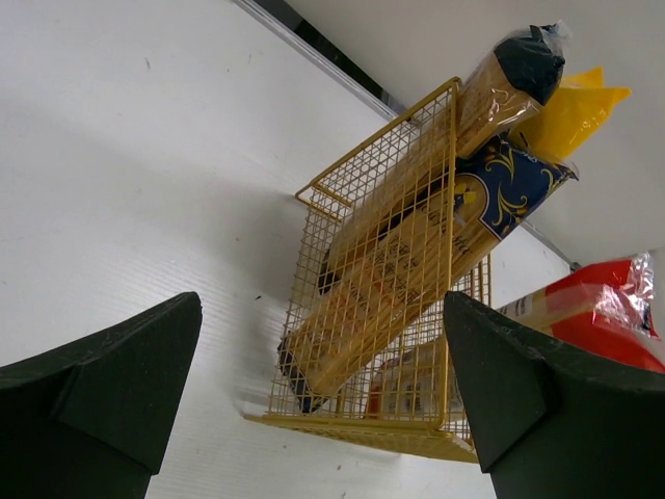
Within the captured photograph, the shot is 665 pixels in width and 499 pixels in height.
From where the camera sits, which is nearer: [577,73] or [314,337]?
[314,337]

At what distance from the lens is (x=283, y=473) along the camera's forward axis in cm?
38.2

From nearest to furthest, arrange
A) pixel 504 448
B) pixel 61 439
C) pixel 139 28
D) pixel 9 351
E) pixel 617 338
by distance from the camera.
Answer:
1. pixel 61 439
2. pixel 504 448
3. pixel 617 338
4. pixel 9 351
5. pixel 139 28

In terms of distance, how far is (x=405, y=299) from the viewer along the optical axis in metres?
0.302

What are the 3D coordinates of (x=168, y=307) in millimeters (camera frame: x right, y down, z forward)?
(-52, 16, 126)

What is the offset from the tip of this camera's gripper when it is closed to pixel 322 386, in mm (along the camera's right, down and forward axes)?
(-4, 88, 174)

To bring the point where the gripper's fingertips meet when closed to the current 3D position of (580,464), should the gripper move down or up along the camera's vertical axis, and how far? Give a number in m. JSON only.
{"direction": "down", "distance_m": 0.019}

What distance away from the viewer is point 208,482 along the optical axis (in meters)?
0.340

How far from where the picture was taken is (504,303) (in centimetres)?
70.6

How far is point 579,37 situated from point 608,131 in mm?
174

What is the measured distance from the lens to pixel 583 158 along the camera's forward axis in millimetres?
689

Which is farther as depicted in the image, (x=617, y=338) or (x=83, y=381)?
(x=617, y=338)

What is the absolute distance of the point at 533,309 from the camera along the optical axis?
0.232m

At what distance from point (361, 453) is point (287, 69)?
0.476m

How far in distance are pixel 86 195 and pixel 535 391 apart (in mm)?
368

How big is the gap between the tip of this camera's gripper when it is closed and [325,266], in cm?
23.9

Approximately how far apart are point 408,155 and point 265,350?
0.232 m

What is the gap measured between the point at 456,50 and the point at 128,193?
0.493 m

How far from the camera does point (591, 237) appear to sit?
0.849 meters

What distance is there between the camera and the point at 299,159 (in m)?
0.500

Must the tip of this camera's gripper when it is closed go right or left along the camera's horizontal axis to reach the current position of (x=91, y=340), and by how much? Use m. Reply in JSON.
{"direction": "left", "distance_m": 0.053}

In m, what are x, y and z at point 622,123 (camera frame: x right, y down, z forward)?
(0.441, -0.203, 0.617)

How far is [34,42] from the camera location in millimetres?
346

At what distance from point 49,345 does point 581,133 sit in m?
0.428

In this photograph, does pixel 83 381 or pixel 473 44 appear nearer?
pixel 83 381

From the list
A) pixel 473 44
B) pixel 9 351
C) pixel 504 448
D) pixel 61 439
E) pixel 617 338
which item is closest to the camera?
pixel 61 439

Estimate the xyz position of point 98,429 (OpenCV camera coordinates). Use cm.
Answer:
(-5.2, 3.8, 8.7)
